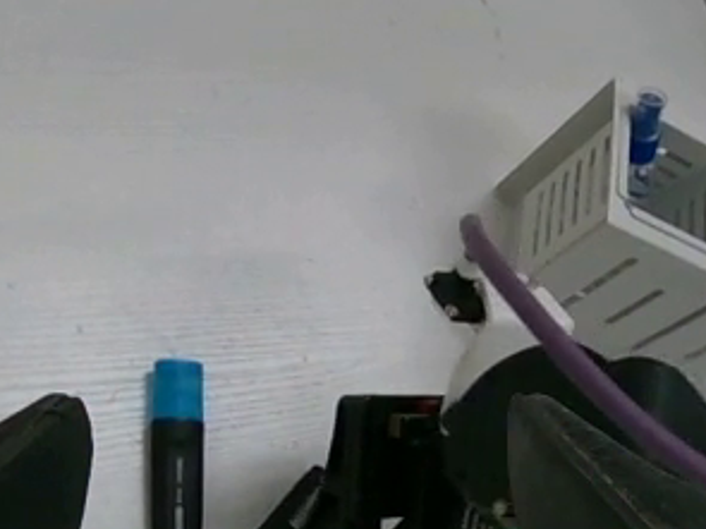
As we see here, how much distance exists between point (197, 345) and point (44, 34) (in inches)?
8.09

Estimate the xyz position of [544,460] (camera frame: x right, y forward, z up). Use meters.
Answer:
(0.026, 0.126, -0.027)

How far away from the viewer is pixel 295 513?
45.7cm

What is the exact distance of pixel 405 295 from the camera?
1.893 ft

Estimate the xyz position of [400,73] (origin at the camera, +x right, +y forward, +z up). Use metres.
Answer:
(0.033, 0.657, 0.132)

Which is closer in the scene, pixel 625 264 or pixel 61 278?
pixel 61 278

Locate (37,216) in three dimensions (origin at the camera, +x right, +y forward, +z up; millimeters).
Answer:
(-167, 493, 25)

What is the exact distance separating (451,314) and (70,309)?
0.755 feet

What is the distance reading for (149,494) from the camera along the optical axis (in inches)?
17.92

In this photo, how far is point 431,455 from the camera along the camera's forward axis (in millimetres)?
361

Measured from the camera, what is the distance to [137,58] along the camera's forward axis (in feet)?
1.857

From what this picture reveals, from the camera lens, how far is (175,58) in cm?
57.8

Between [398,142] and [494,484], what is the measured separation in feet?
1.275

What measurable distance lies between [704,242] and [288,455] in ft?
0.887

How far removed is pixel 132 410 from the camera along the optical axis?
47.1 cm

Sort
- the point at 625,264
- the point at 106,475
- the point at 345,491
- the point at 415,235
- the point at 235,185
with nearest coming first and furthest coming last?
1. the point at 345,491
2. the point at 106,475
3. the point at 625,264
4. the point at 235,185
5. the point at 415,235

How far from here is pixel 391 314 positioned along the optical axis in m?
0.566

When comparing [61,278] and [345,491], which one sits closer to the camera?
[345,491]

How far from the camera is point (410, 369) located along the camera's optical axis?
21.84 inches

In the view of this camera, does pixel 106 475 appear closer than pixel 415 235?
Yes

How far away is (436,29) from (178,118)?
0.745ft

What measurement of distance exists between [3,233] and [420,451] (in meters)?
0.254

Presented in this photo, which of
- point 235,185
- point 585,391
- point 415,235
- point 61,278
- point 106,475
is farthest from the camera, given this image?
point 415,235
